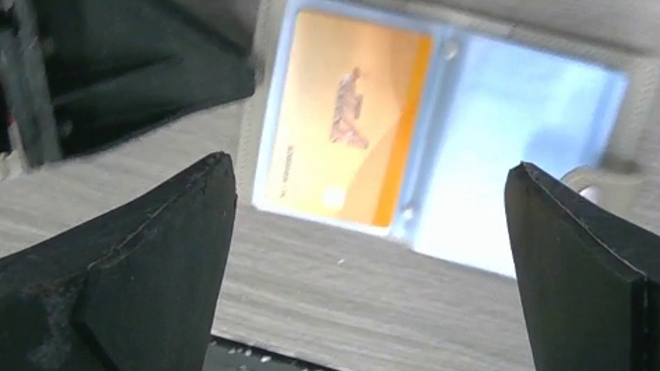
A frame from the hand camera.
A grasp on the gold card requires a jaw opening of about 56 millimetres.
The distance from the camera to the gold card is 238 millimetres.
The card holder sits 240 millimetres from the camera.
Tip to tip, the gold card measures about 85 millimetres.
